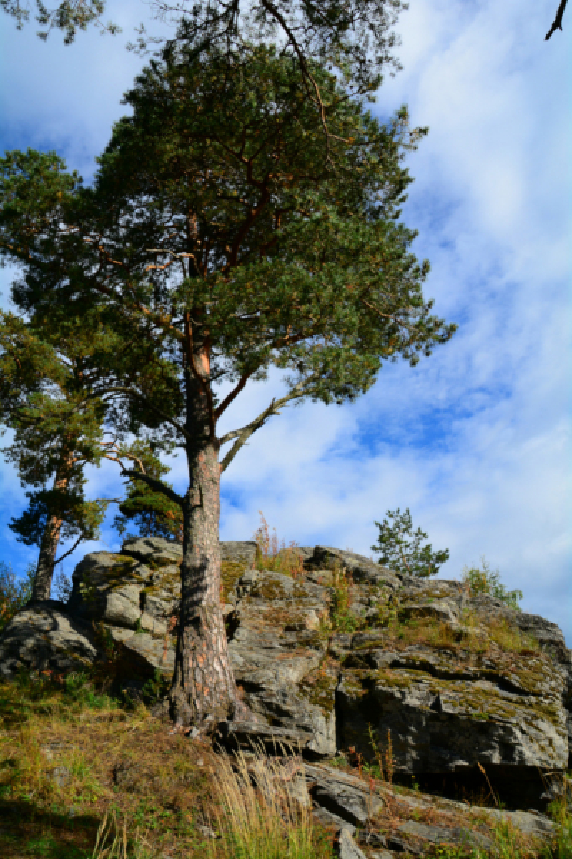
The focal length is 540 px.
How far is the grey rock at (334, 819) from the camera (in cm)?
482.4
